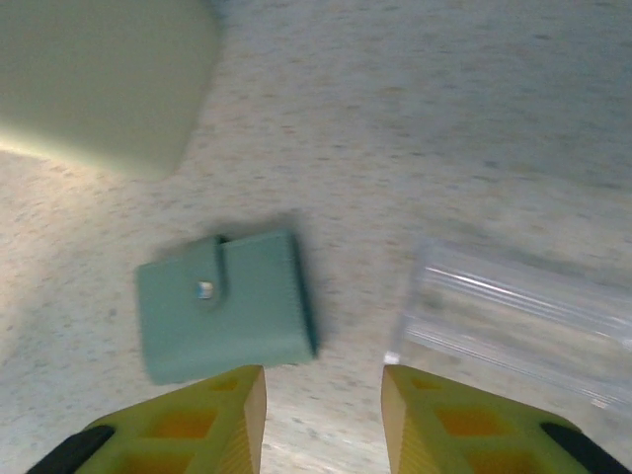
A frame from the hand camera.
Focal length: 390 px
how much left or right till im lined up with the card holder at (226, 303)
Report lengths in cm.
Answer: Best guess: 5.3 centimeters left.
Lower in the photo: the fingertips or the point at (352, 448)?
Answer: In the photo, the point at (352, 448) appears lower than the fingertips.
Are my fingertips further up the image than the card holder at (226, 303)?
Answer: No.
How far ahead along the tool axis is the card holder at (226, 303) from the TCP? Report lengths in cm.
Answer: Looks like 11.1 centimeters.
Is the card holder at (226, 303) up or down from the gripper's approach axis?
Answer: Go down.
